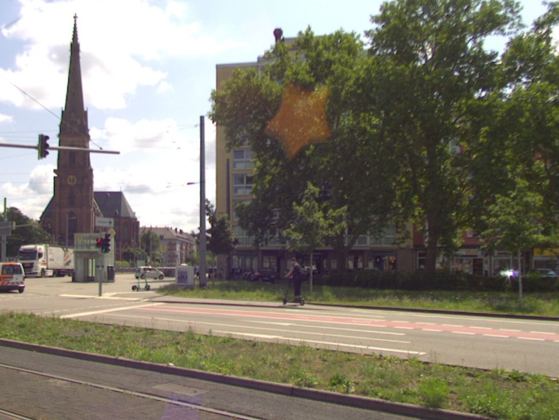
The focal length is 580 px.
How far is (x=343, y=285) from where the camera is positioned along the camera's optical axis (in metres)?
45.2

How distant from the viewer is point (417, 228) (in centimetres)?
5237

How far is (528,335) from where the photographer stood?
15.1m

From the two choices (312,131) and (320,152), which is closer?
(320,152)

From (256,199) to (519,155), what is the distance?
22557 mm

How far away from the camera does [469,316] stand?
841 inches

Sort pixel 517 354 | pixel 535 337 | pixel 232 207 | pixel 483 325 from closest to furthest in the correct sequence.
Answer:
1. pixel 517 354
2. pixel 535 337
3. pixel 483 325
4. pixel 232 207

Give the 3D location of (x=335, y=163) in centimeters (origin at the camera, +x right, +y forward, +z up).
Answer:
(323, 3717, 277)

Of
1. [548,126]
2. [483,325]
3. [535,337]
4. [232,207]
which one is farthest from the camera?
[232,207]

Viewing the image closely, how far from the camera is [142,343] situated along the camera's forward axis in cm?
993

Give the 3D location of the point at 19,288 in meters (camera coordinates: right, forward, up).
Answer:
(-15.04, 31.43, -4.37)

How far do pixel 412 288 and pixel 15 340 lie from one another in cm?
3320

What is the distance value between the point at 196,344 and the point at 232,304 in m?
16.4

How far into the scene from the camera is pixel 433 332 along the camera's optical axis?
589 inches

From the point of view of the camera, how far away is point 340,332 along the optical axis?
563 inches

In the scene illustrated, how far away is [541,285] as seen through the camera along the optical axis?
132ft

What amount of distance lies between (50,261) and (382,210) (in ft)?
146

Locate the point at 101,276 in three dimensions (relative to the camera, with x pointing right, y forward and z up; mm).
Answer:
(-15664, 48982, -5634)

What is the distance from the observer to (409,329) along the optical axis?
15574 mm

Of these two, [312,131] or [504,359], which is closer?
[504,359]

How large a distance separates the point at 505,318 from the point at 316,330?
28.7 ft

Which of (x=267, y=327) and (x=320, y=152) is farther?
(x=320, y=152)

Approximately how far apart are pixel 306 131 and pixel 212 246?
10707 millimetres
